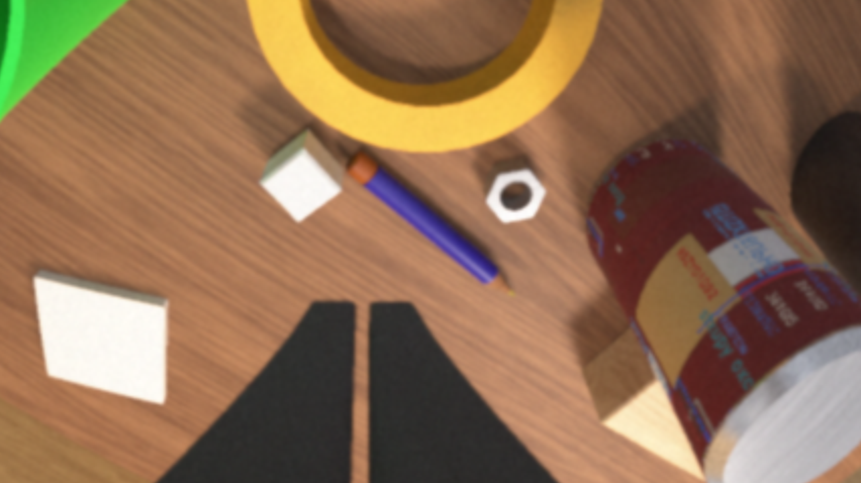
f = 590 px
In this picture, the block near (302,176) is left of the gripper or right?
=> Left
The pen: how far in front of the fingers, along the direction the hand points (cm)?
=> Approx. 11.9 cm
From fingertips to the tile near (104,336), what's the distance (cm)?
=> Approx. 20.3 cm
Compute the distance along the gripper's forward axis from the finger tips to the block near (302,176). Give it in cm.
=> Approx. 10.7 cm
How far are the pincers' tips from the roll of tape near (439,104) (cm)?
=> Approx. 10.7 cm
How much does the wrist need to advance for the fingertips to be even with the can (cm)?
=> Approx. 2.9 cm
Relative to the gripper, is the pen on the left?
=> No
